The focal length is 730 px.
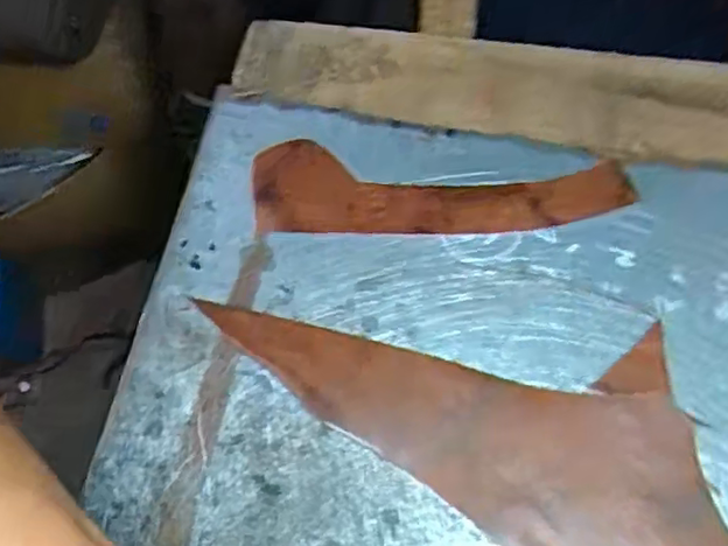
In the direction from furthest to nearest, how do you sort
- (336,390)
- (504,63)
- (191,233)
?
(504,63) → (191,233) → (336,390)

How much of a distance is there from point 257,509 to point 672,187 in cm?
31.2

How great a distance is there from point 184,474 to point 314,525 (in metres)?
0.073

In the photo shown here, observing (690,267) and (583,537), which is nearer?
(583,537)

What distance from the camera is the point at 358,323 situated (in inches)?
16.48

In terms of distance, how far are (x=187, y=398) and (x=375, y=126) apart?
207 millimetres

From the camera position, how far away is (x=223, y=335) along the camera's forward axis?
1.355 feet

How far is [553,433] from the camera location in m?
0.380

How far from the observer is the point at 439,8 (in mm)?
516

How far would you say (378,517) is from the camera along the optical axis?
0.373 m

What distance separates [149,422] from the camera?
395 millimetres

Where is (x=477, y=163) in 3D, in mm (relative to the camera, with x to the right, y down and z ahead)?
(71, -68, 459)

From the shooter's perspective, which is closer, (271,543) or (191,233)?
(271,543)

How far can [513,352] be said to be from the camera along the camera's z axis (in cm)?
40.8

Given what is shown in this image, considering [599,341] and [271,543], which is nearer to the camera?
[271,543]

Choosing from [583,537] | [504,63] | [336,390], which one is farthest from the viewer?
[504,63]

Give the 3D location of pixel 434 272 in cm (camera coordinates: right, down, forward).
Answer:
(4.2, 0.0, 43.2)

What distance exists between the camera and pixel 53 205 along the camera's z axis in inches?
49.75

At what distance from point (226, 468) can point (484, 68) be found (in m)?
0.303

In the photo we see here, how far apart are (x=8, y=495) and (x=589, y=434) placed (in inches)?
10.72

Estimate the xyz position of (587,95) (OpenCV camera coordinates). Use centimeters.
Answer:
(14.4, -11.4, 47.0)

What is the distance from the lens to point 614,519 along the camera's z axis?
1.201 ft

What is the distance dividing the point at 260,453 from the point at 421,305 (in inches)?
4.81
